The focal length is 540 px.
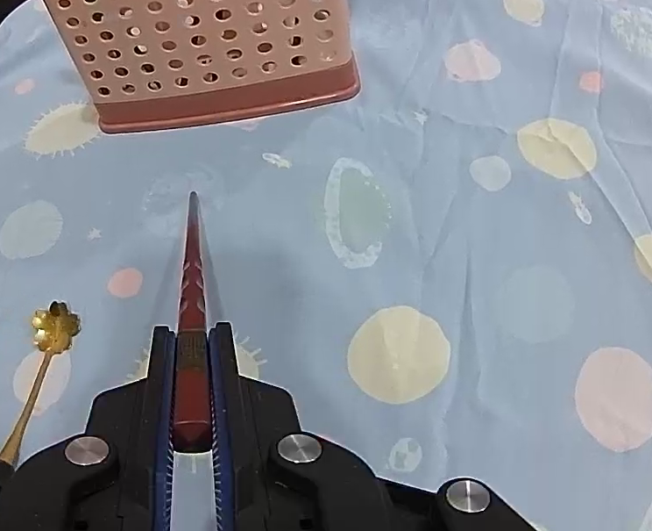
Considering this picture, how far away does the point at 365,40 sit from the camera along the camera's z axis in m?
0.38

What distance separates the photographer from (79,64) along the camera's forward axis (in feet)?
1.03

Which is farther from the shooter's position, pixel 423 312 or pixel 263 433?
pixel 423 312

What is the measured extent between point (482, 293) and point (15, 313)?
0.814 ft

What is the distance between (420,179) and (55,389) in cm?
22.3

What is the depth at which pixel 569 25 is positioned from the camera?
357 mm

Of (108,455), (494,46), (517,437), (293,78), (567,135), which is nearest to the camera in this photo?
(108,455)

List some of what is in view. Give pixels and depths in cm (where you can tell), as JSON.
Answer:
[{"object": "dark red chopstick", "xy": [193, 269]}, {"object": "pink perforated utensil holder", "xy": [191, 24], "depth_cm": 29.1}, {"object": "blue cloth", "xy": [497, 236], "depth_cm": 27.2}]

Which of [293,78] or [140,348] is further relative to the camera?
[293,78]

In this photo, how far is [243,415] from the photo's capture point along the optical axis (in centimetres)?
8.7

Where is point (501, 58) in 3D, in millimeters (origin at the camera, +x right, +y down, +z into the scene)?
(131, -140, 353)

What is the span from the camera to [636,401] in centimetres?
21.4

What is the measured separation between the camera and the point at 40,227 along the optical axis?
304 mm

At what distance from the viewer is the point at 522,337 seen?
24.0 centimetres

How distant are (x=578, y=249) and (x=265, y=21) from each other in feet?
0.71

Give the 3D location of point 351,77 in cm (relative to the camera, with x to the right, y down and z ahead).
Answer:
(2.0, -12.2, 34.4)

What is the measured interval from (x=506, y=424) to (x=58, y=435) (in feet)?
0.66

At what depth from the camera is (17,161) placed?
13.45 inches
